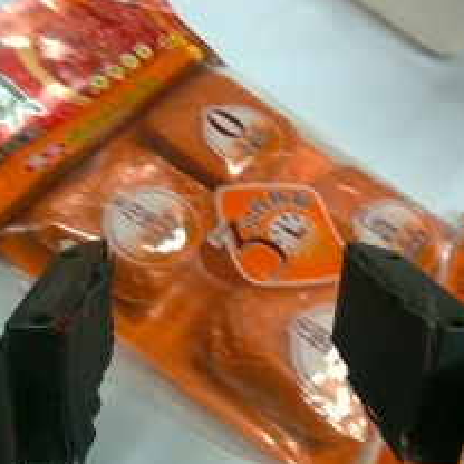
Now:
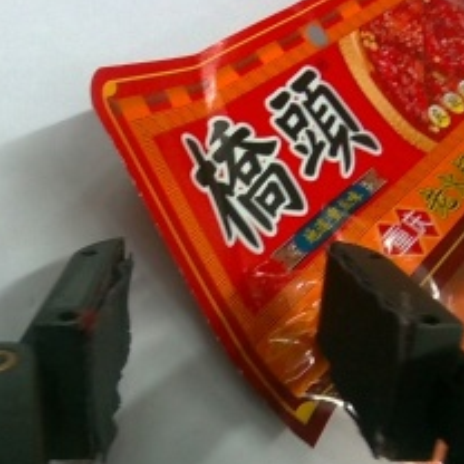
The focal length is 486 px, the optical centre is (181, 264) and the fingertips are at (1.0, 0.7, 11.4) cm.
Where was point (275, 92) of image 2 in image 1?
out of view
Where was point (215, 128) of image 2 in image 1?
out of view
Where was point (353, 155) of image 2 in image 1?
[20, 117]
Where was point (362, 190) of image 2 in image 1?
[25, 138]
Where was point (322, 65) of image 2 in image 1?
out of view
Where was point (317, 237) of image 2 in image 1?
out of view
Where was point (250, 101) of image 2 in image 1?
out of view
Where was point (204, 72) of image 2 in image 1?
out of view
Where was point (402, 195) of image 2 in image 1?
[57, 136]
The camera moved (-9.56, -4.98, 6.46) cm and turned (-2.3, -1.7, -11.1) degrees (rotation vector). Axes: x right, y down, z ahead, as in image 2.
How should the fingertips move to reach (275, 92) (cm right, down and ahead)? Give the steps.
Same point in image 1: out of view, so can't triangulate
Depth by eye ≈ 13.1 cm
Right of the camera = (x − centre x) × depth / focal length = (275 − 181) × 13.1 / 486 = 2.5 cm
Down from the camera = (y − centre y) × depth / focal length = (92 − 264) × 13.1 / 486 = -4.6 cm
Offset = (right, down, depth) − fingertips = (2.5, -4.6, 13.1) − (1.0, 0.7, 11.4) = (1.5, -5.3, 1.7) cm
Between the fingers? no
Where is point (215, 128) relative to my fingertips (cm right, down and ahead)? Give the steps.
Same point in image 1: out of view, so can't triangulate
Depth by eye ≈ 11.9 cm
Right of the camera = (x − centre x) × depth / focal length = (215 − 181) × 11.9 / 486 = 0.8 cm
Down from the camera = (y − centre y) × depth / focal length = (128 − 264) × 11.9 / 486 = -3.3 cm
Offset = (right, down, depth) − fingertips = (0.8, -3.3, 11.9) − (1.0, 0.7, 11.4) = (-0.2, -4.0, 0.5) cm
Between the fingers? no
